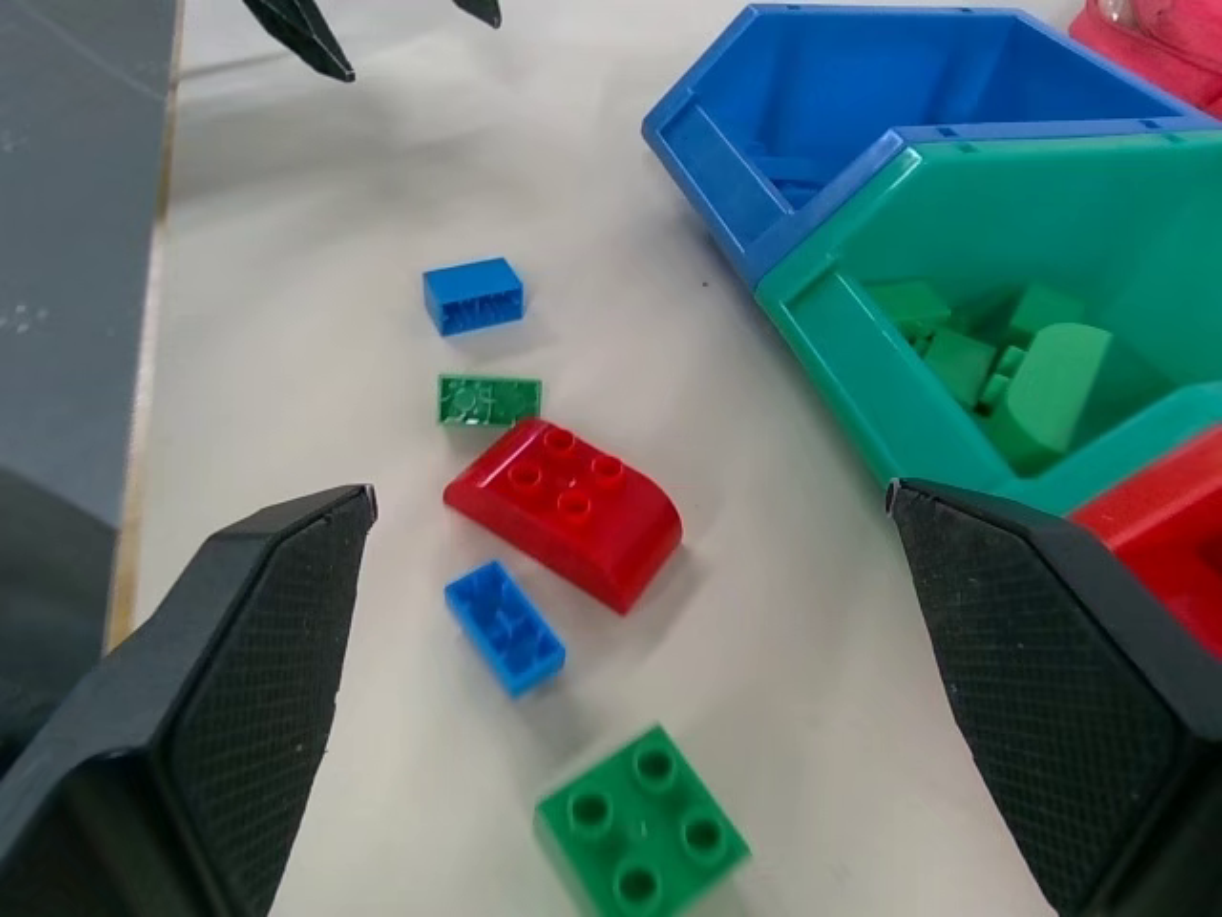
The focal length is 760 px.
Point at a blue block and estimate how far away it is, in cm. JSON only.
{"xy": [506, 629], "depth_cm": 18.2}
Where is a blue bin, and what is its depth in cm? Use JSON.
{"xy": [808, 96], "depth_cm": 32.1}
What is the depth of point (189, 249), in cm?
29.1
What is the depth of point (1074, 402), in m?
0.206
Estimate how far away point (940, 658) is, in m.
0.092
